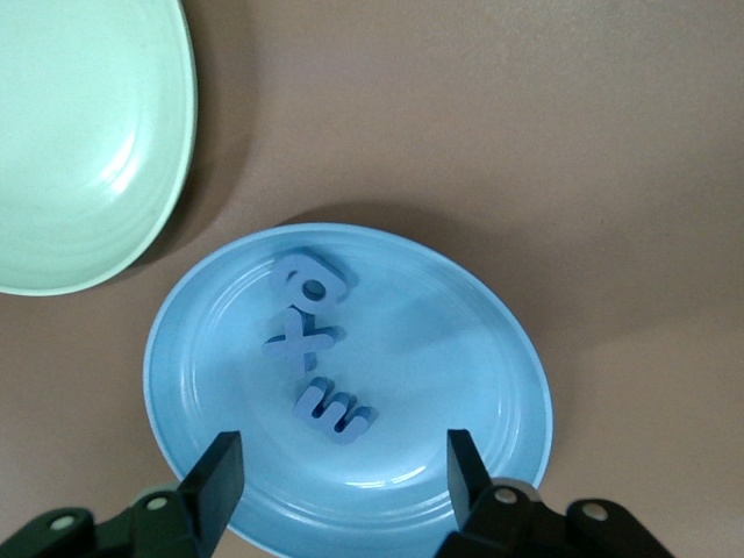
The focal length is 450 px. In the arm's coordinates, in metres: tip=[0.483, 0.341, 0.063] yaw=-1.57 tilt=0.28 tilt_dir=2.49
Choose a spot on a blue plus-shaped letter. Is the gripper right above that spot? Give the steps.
Blue plus-shaped letter: pixel (298, 348)
Where the gripper would land: (373, 359)
Gap right in the picture ≈ -0.037 m
Gap up in the picture ≈ 0.005 m
Picture right, in the arm's axes = (cos(yaw), sin(yaw)) = (cos(-1.57), sin(-1.57)) = (0.001, -1.000)
Picture up, in the arm's axes = (-sin(yaw), cos(yaw)) = (1.000, 0.001)
Move = gap right * picture right + gap up * picture up = -0.037 * (0.001, -1.000) + 0.005 * (1.000, 0.001) = (0.005, 0.037) m
Target = tip + move = (0.483, 0.341) + (0.005, 0.037) = (0.488, 0.378) m
Distance to move = sqrt(0.005^2 + 0.037^2) = 0.037 m
Lined up (within 0.02 m)? 0.037 >= 0.02, so no
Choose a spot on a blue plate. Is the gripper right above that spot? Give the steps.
Blue plate: pixel (430, 353)
Where the gripper would land: (373, 359)
Gap right in the picture ≈ 0.028 m
Gap up in the picture ≈ 0.006 m
Picture right, in the arm's axes = (cos(yaw), sin(yaw)) = (cos(-1.57), sin(-1.57)) = (0.001, -1.000)
Picture up, in the arm's axes = (-sin(yaw), cos(yaw)) = (1.000, 0.001)
Move = gap right * picture right + gap up * picture up = 0.028 * (0.001, -1.000) + 0.006 * (1.000, 0.001) = (0.006, -0.028) m
Target = tip + move = (0.483, 0.341) + (0.006, -0.028) = (0.489, 0.313) m
Distance to move = sqrt(0.006^2 + (-0.028)^2) = 0.029 m
Lined up (within 0.02 m)? 0.029 >= 0.02, so no
